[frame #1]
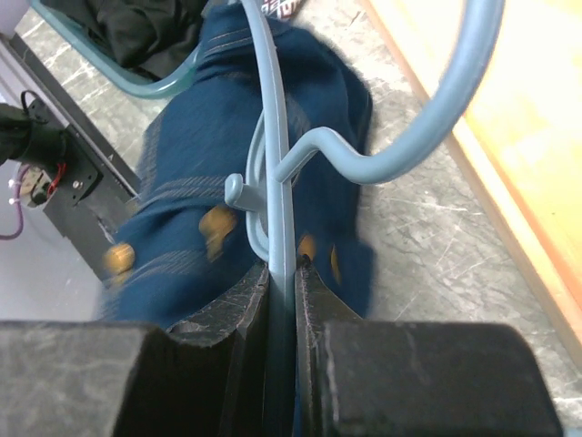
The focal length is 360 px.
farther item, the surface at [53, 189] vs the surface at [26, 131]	surface at [53, 189]
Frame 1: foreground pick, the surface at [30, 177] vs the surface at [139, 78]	surface at [139, 78]
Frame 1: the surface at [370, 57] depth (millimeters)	438
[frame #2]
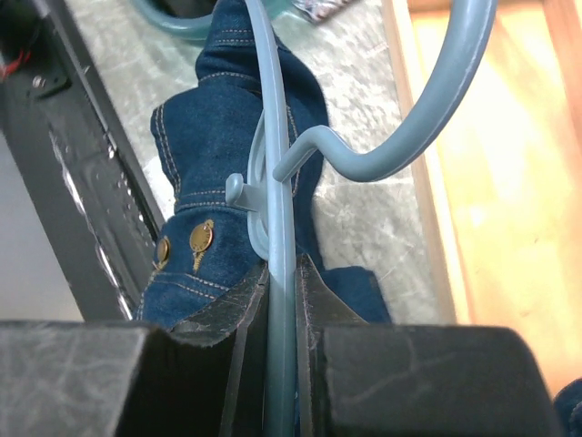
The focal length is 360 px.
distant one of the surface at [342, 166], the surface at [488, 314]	surface at [488, 314]
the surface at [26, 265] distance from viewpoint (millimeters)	443
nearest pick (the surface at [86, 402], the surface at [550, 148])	surface at [86, 402]
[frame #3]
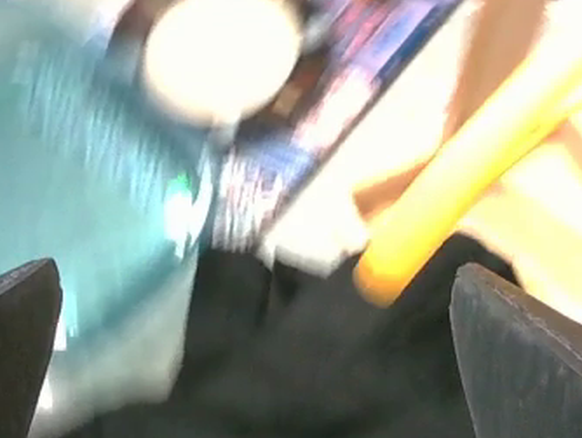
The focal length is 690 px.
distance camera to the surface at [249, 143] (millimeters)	651
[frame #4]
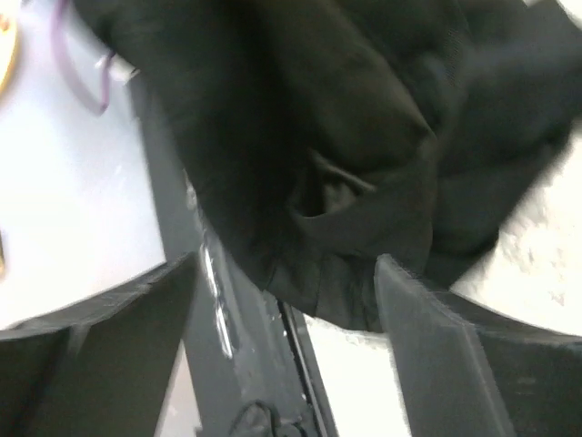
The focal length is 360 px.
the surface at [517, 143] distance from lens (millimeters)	265
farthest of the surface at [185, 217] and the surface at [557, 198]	surface at [185, 217]
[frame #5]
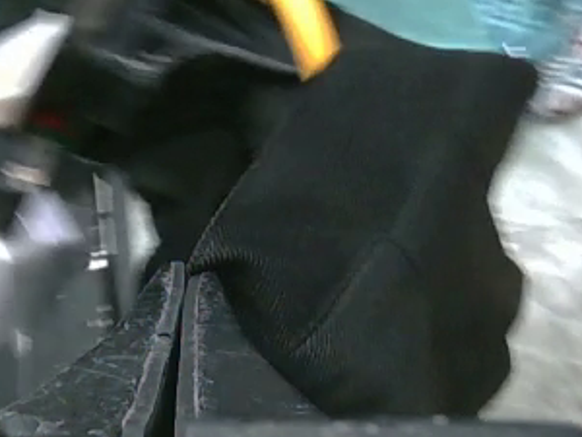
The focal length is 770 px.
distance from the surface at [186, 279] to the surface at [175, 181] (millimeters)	126
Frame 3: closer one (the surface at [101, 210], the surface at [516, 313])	surface at [516, 313]
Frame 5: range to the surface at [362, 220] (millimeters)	162
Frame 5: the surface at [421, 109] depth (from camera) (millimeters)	182
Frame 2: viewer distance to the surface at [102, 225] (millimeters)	450
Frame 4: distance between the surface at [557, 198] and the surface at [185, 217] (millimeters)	358
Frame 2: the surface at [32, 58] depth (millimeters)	484
